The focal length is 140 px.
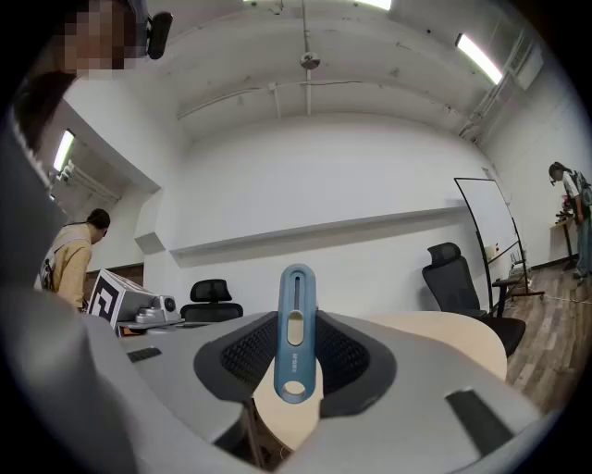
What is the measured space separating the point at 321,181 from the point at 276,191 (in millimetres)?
395

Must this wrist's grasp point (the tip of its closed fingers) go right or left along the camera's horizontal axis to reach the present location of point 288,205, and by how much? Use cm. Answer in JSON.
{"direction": "left", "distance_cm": 6.2}

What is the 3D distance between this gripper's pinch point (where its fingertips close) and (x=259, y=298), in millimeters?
1058

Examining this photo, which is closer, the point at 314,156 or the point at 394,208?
the point at 394,208

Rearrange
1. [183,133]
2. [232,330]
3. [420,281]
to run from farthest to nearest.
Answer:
[183,133]
[420,281]
[232,330]

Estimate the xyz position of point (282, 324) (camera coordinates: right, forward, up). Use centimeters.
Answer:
(-1.1, 9.5, -6.6)

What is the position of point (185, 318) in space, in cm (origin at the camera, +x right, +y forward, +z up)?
(-82.2, 77.8, -59.9)

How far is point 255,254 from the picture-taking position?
1130mm

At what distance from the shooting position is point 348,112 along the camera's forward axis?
1.504m

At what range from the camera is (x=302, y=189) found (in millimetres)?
1122

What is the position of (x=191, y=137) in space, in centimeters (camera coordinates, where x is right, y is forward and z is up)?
(-146.0, 141.4, 139.6)

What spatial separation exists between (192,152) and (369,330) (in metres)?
2.253

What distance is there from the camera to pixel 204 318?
2.733ft

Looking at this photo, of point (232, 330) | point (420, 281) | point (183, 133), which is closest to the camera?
point (232, 330)

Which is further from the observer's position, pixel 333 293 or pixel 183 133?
pixel 183 133

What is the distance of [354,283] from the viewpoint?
1.034m

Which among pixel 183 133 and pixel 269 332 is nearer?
pixel 269 332

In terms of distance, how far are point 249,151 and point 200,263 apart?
122.9cm

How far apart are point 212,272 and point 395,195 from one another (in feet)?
5.811

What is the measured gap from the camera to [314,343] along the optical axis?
9.3 cm

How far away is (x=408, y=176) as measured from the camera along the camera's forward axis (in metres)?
1.144

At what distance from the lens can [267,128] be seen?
4.652 ft

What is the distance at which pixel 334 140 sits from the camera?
1305mm

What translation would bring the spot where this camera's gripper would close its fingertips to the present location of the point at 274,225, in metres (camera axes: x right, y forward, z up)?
(-0.164, 0.931, 0.146)

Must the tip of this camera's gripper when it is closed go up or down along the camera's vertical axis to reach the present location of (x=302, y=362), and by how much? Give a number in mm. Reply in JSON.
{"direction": "down", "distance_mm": 39}

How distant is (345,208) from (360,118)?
1543 millimetres

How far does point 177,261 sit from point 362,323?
1.587 metres
